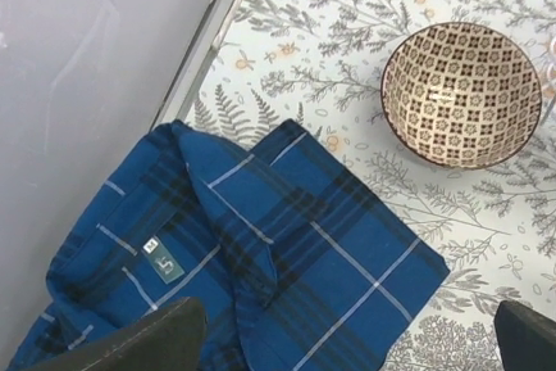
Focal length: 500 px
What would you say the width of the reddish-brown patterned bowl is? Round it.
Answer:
12 centimeters
